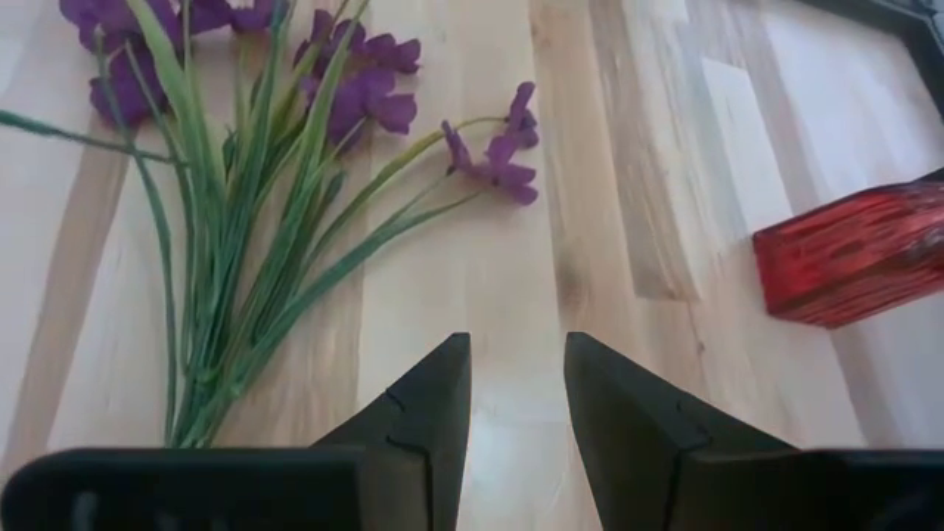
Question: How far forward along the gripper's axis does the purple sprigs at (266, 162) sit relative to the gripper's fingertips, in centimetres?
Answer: 9.9 cm ahead.

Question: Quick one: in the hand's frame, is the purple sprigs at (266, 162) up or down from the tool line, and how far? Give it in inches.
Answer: The gripper should go 1.1 in up.

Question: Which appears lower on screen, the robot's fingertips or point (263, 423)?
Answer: In the picture, point (263, 423) appears lower than the robot's fingertips.

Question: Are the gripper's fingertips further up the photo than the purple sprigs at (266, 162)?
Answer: No.

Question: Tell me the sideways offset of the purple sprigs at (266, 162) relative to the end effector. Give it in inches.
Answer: Something like 3.7 in left.

